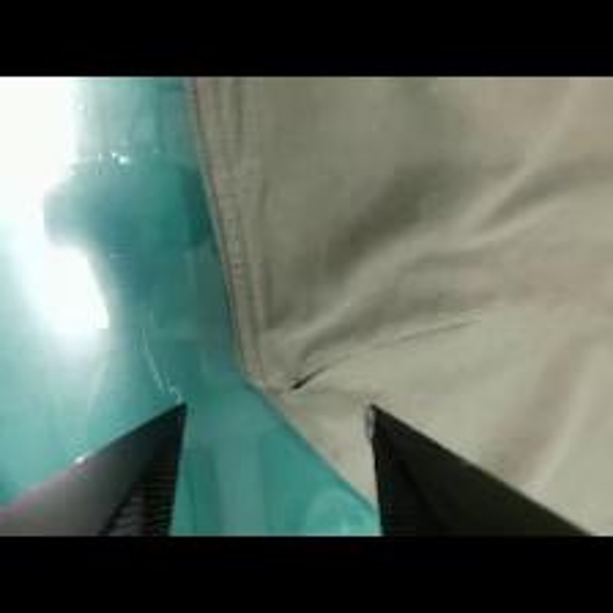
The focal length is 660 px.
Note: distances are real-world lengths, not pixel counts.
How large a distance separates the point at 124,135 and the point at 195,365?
82 millimetres

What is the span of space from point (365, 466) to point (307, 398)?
1.73 inches

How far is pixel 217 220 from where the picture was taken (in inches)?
8.29

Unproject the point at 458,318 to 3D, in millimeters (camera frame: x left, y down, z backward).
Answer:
(-65, 1, -246)

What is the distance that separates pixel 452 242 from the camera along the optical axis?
23.2 centimetres

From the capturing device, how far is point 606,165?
0.237 meters

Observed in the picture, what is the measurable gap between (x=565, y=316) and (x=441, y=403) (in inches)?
2.34

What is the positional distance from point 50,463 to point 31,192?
99 millimetres

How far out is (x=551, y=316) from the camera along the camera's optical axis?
258 millimetres

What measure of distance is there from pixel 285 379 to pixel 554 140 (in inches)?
4.95

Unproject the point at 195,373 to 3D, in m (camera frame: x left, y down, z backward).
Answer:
(0.032, 0.020, -0.235)

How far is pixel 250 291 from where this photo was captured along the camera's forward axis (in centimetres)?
22.2

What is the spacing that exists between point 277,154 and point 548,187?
10.0 centimetres

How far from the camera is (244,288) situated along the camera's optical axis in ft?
0.725

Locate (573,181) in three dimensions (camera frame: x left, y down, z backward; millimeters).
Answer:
(-103, -49, -236)

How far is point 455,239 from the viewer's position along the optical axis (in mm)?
231

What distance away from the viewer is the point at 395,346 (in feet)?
0.804

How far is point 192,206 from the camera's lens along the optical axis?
0.697 ft
